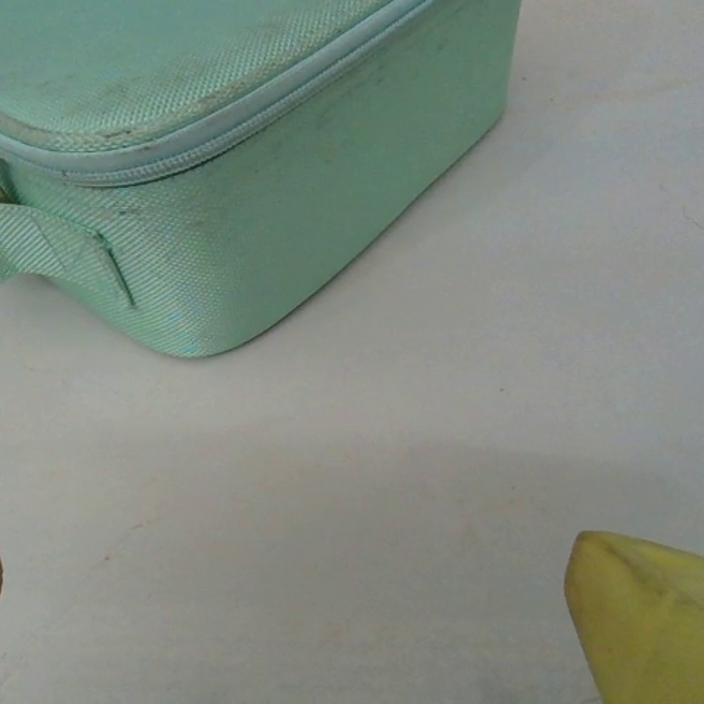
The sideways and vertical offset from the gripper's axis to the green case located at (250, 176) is 1.0 cm left and 4.3 cm up.
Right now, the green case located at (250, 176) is 11.0 cm from the gripper tips.
